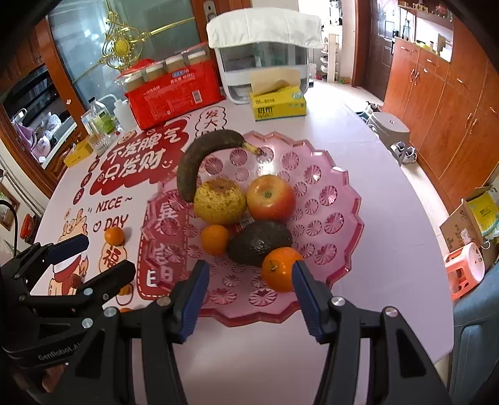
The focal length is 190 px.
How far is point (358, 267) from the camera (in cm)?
22.6
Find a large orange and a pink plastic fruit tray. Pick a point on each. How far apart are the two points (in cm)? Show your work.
Large orange: at (278, 263), depth ≈ 17.0 cm
Pink plastic fruit tray: at (324, 225), depth ≈ 22.9 cm
Offset in the image plane ≈ 7.6 cm
Depth offset = 22.9 - 17.0 = 5.9 cm
Distance = sqrt(offset in the image plane^2 + depth offset^2) = sqrt(7.6^2 + 5.9^2) = 9.6 cm
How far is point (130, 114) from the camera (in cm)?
53.2
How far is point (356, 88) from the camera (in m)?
2.13
